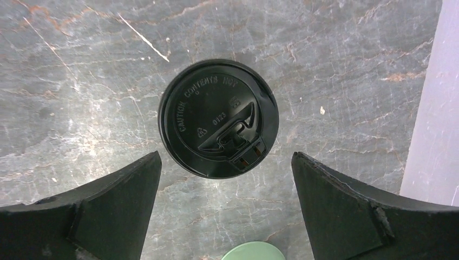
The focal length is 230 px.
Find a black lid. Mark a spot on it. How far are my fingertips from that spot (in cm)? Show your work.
Where the fingertips would meet: at (225, 157), depth ≈ 15.0 cm
Black lid: at (218, 115), depth ≈ 16.2 cm
Forward = object depth - fingertip depth = 16.2 - 15.0 = 1.2 cm
Right of the fingertips ≈ -0.5 cm
Down from the fingertips ≈ -2.8 cm
Distance = sqrt(forward^2 + right^2 + down^2) = sqrt(1.2^2 + (-0.5)^2 + (-2.8)^2) = 3.1 cm
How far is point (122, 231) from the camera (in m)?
0.10
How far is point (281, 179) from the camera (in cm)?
31.2
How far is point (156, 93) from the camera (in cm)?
26.6
